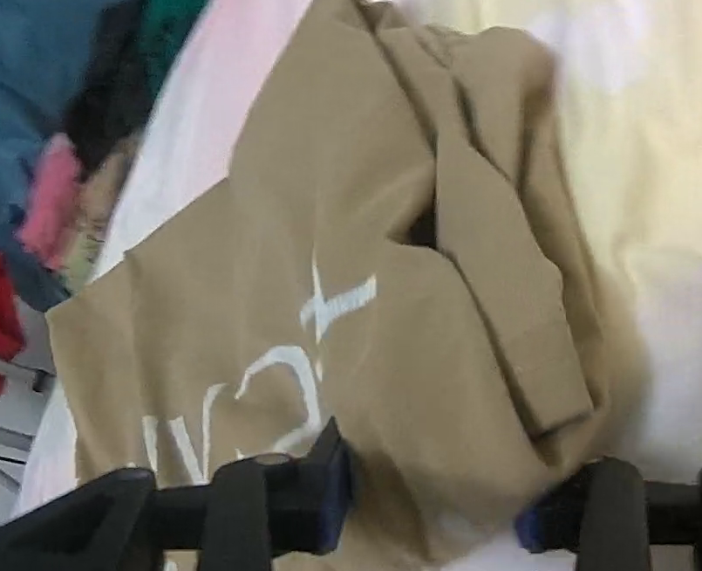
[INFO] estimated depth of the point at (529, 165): 0.141 metres.
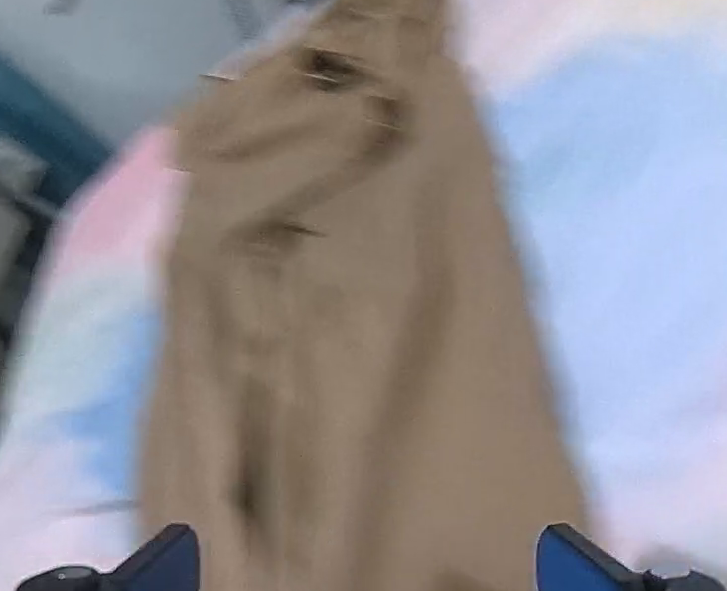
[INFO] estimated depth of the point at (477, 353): 0.260 metres.
